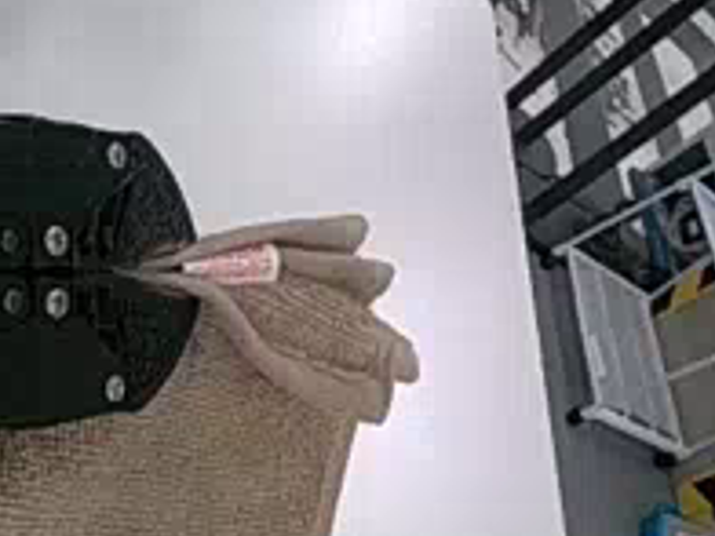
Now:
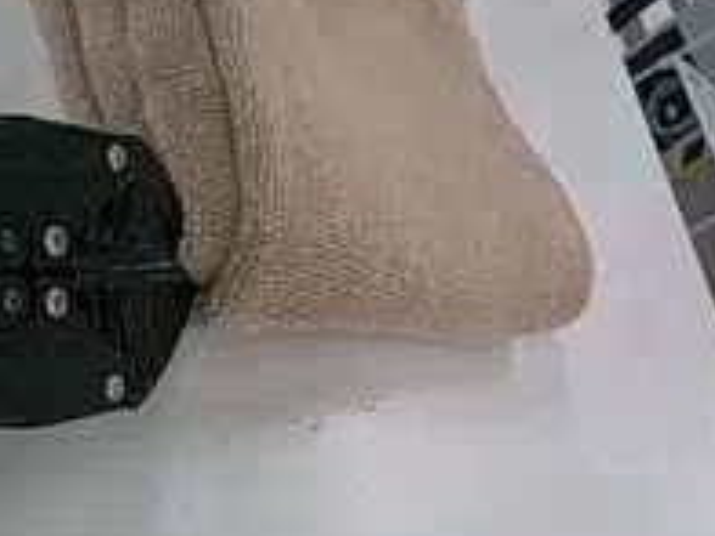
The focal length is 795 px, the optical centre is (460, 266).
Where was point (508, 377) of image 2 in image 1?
out of view
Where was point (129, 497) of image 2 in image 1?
out of view
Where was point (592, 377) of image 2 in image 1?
out of view
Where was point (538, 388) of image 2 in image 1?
out of view
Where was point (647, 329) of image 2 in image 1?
out of view
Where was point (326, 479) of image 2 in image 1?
out of view
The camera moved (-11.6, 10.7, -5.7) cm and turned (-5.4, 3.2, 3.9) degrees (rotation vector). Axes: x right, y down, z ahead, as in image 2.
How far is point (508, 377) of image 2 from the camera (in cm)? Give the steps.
Same point in image 1: out of view, so can't triangulate
Estimated depth ≈ 32.3 cm
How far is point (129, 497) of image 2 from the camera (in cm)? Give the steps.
Same point in image 1: out of view, so can't triangulate
Estimated depth ≈ 19.4 cm
